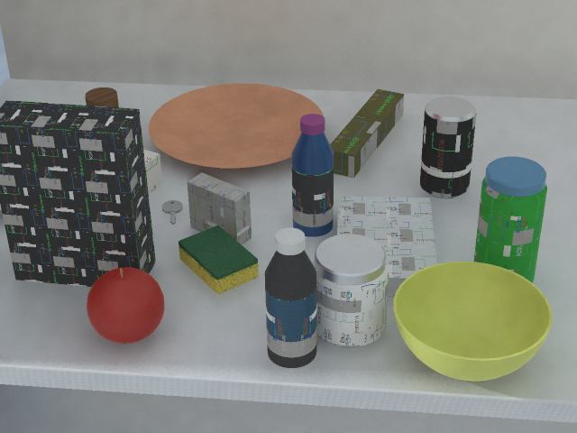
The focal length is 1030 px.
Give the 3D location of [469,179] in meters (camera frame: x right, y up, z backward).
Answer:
(0.240, 0.050, -1.363)

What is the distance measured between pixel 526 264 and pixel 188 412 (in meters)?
0.961

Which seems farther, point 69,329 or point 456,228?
point 456,228

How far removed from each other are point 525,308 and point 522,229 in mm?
89

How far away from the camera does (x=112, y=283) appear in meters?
1.093

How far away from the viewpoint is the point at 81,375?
1098 mm

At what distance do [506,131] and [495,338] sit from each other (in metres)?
0.481

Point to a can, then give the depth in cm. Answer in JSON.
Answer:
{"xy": [447, 146], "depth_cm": 131.3}

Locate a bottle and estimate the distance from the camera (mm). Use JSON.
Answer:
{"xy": [313, 179], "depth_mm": 1245}

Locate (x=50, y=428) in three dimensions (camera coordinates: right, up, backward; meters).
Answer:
(-0.447, -0.396, -1.922)

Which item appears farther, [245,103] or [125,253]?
[245,103]

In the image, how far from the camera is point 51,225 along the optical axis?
1172mm

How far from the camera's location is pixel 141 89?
1.643 metres

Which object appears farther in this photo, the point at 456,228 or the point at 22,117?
the point at 456,228

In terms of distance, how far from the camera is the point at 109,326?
108.6 cm

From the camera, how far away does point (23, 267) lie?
3.983ft

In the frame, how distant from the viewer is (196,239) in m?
1.244

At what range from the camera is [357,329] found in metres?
1.096

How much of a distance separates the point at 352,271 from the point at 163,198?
1.299 feet
